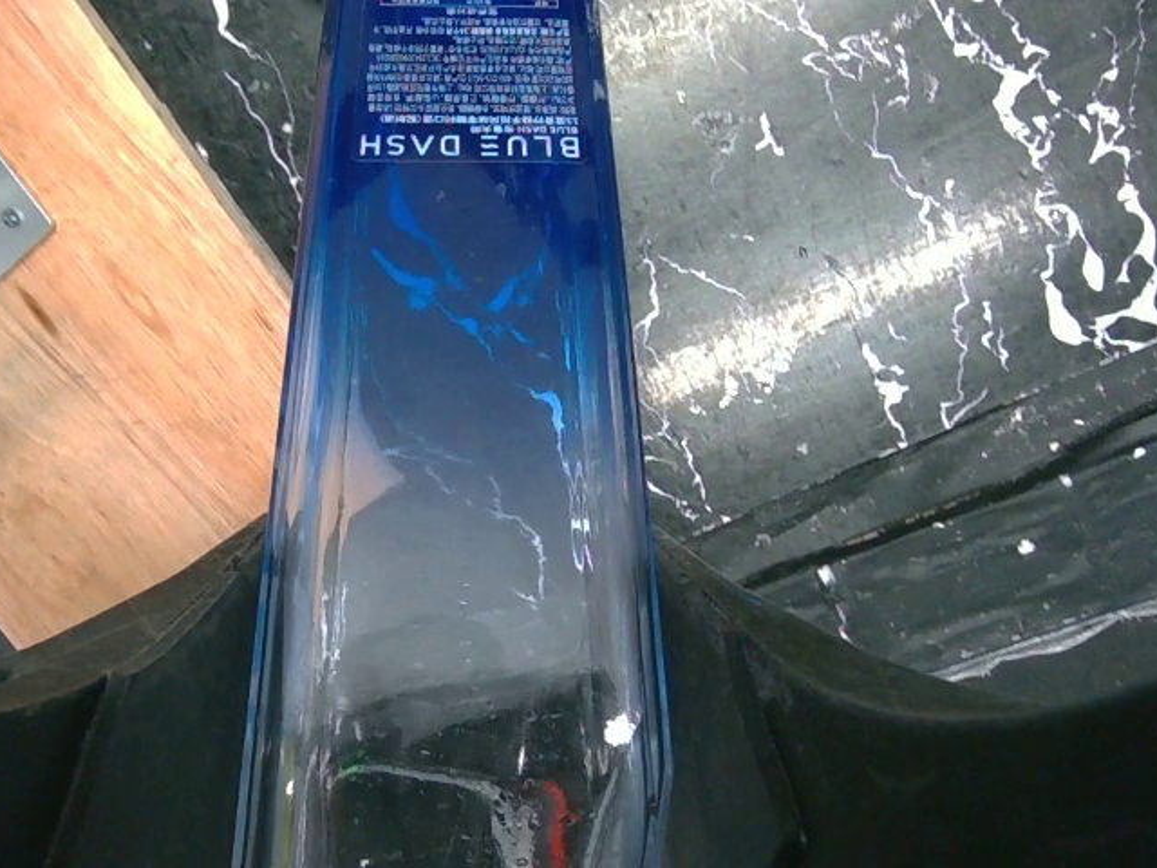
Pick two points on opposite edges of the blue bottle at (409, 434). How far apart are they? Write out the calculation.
Actual span ≈ 5.6 cm
Edge pixels: (281, 434), (637, 434)
Span in the image = 637 - 281 = 356 px
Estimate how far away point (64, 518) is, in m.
0.355
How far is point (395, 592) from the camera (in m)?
0.113
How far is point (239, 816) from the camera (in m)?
0.108
